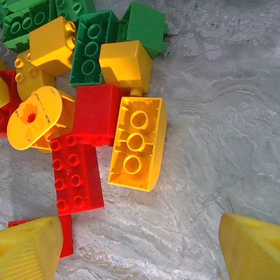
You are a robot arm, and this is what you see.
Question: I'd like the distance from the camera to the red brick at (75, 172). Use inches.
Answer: It's roughly 7.1 in from the lens.

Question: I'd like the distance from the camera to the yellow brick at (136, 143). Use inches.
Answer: It's roughly 6.4 in from the lens.

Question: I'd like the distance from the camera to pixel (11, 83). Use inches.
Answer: It's roughly 8.7 in from the lens.

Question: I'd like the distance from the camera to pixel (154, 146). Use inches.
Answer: It's roughly 6.0 in from the lens.

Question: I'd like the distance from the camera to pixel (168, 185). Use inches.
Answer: It's roughly 6.7 in from the lens.

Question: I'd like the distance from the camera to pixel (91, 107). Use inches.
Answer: It's roughly 6.6 in from the lens.

